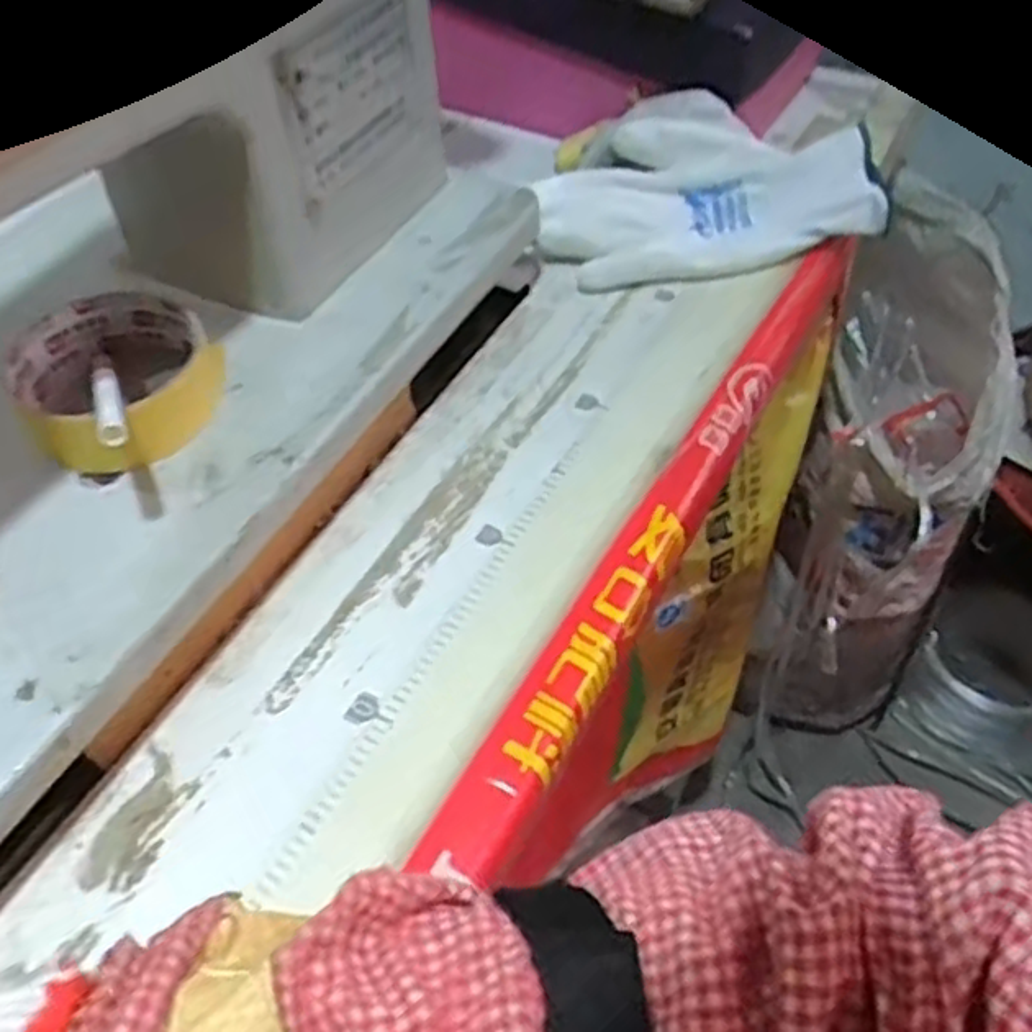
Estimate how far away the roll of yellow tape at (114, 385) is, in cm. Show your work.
Edges: (5, 380), (225, 380)
Actual span ≈ 9.3 cm
Apparent span = 225 − 5 = 220 px
Focal length ≈ 970 px
Distance = focal length × actual span / apparent span = 970 × 9.3 / 220 = 41.0 cm
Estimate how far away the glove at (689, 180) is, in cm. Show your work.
Edges: (536, 236), (888, 193)
Actual span ≈ 21.0 cm
Apparent span = √((888 − 536)² + (236 − 193)²) = 355 px
Distance = focal length × actual span / apparent span = 970 × 21.0 / 355 = 57.4 cm
